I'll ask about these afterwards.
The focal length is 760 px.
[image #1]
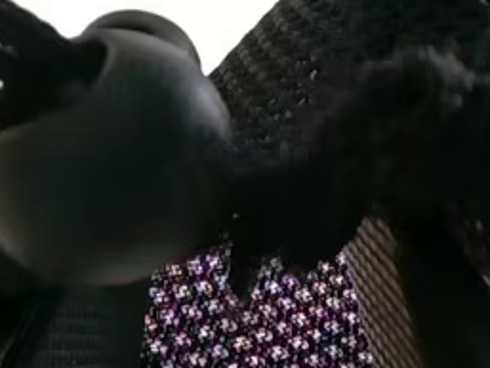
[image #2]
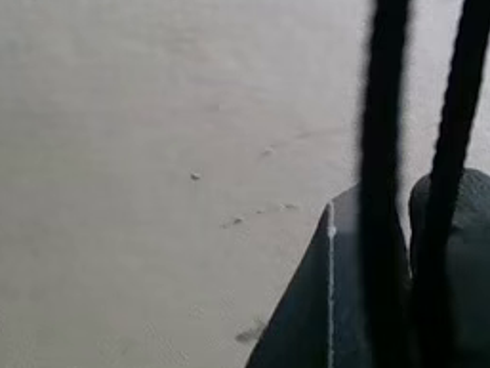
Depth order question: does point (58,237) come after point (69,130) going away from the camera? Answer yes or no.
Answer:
no
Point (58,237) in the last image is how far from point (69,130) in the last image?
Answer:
Somewhere around 0.041 meters.
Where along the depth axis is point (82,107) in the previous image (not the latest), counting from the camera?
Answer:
It's about 0.061 meters away.
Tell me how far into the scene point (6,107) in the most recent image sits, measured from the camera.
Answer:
About 0.227 meters.
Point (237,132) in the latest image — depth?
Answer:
The depth is 0.215 meters.
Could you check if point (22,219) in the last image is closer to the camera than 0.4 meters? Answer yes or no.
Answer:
yes
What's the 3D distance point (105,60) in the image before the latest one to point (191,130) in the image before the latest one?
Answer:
approx 0.009 meters
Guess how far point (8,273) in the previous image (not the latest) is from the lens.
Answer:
That's 0.070 meters.
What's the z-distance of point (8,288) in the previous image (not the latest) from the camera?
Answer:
Its depth is about 0.070 meters.
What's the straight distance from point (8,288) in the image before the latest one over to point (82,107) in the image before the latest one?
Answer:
Best guess: 0.019 meters.
